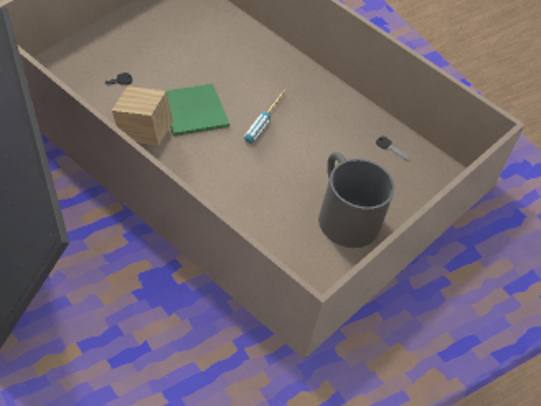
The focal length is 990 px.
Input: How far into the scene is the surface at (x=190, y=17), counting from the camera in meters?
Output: ~1.50 meters
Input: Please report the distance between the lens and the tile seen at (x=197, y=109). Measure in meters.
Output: ~1.37 meters
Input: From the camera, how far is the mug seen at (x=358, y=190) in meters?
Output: ~1.30 meters
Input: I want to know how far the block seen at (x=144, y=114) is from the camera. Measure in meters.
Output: ~1.27 meters
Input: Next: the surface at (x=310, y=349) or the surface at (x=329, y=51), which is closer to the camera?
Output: The surface at (x=310, y=349)
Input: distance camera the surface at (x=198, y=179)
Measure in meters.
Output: ~1.30 meters
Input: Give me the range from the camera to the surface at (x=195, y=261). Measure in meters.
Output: ~1.21 meters
